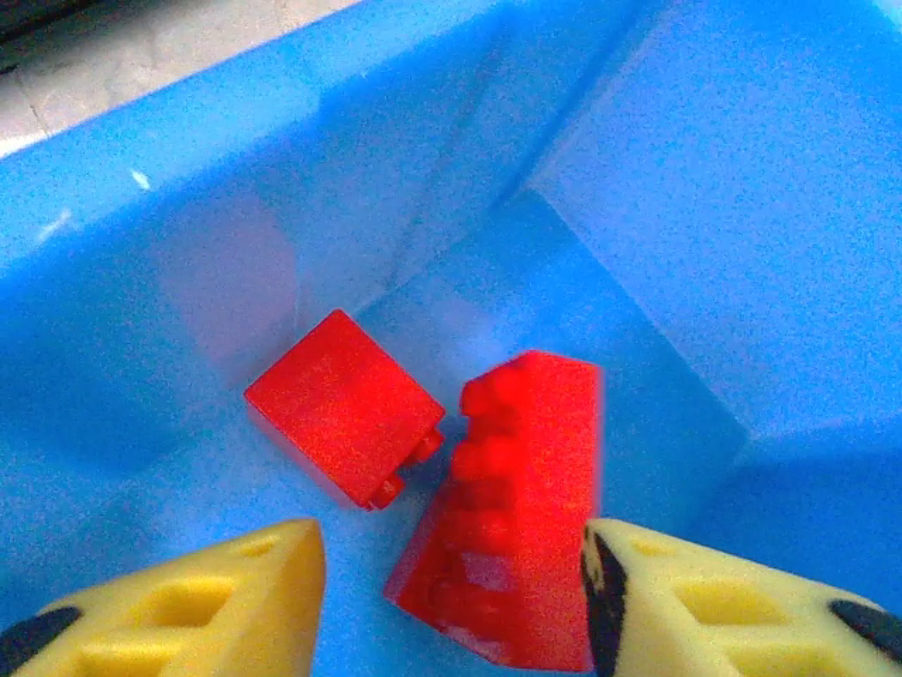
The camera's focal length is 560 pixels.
Would the fingertips stop short of the squarer red brick at (x=346, y=405) with the gripper advancing 7.4cm? (yes/no) Answer: no
Quick check: is the squarer red brick at (x=346, y=405) to the left of the end effector? (yes/no) Answer: yes
In the camera view, which way is the squarer red brick at (x=346, y=405) from the long red studded brick at (x=515, y=522): left or right? Answer: left
Within the camera frame, is the long red studded brick at (x=515, y=522) situated up or down from the squarer red brick at (x=346, y=405)? Answer: down
